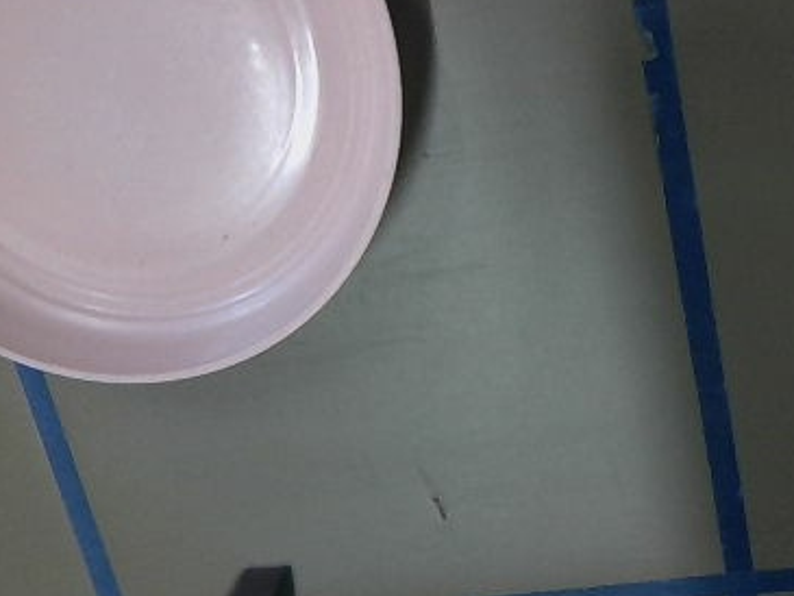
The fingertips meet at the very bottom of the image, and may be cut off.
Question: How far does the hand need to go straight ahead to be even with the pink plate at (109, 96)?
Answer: About 7.1in.

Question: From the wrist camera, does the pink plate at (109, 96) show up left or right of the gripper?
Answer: Left.

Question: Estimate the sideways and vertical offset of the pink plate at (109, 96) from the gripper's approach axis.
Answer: Left: 5.8in / up: 3.1in.

